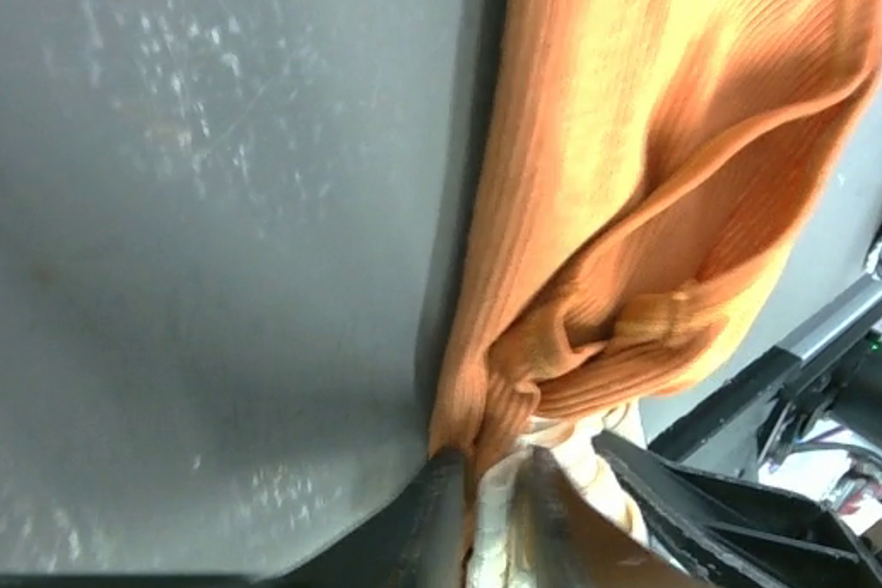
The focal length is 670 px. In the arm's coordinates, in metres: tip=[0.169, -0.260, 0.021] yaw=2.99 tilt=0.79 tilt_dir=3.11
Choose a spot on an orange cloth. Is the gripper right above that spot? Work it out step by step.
Orange cloth: at (677, 103)
Where the gripper would land: (491, 463)
Offset right in the image ≈ 0.053 m
Offset up in the image ≈ 0.065 m
Image right, in the arm's axes = (cos(yaw), sin(yaw)) = (cos(2.99), sin(2.99)) = (-0.989, 0.151)
Image up, in the arm's axes = (-sin(yaw), cos(yaw)) = (-0.151, -0.989)
Move = offset right × image right + offset up × image up = 0.053 × (-0.989, 0.151) + 0.065 × (-0.151, -0.989) = (-0.062, -0.056) m
Target = tip + move = (0.169, -0.260) + (-0.062, -0.056) = (0.107, -0.316) m
Length of the move = √((-0.062)² + (-0.056)²) = 0.084 m
Lined up (within 0.02 m)? 0.084 ≥ 0.02, so no
